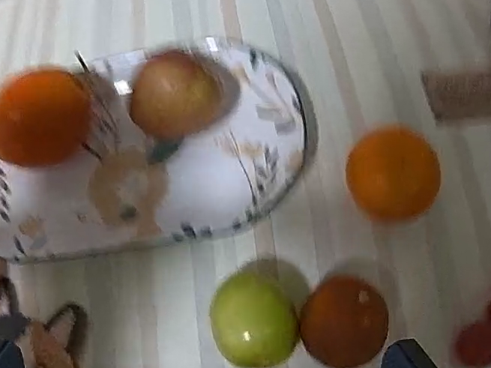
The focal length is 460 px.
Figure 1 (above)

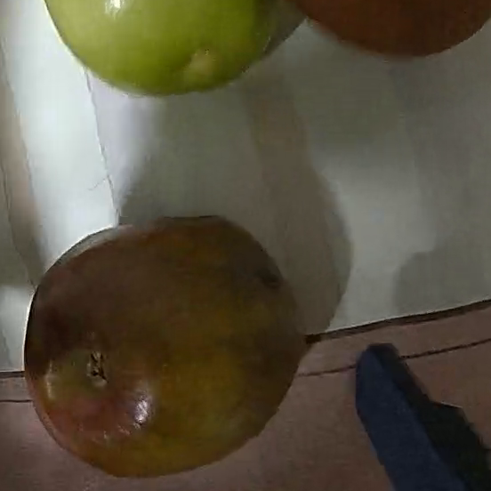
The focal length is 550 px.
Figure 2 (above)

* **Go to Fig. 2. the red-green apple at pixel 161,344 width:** 66 millimetres
